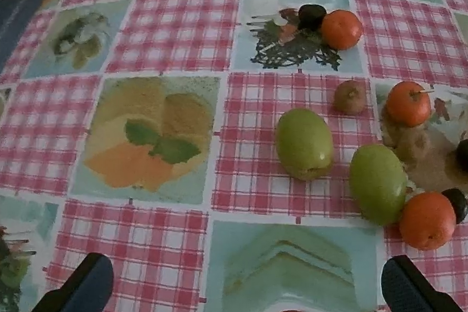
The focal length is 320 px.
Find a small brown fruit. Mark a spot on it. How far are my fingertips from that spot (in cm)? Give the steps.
Where the fingertips would meet: at (244, 244), depth: about 13.1 cm
Small brown fruit: at (349, 96), depth: about 23.0 cm
Ahead = object depth - fingertip depth = 23.0 - 13.1 = 9.9 cm
Right of the fingertips: about 7.8 cm
Down from the fingertips: about -8.2 cm
Distance = sqrt(ahead^2 + right^2 + down^2) = sqrt(9.9^2 + 7.8^2 + (-8.2)^2) = 15.0 cm
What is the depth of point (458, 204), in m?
0.19
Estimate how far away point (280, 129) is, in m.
0.22
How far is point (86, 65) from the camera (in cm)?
29.5
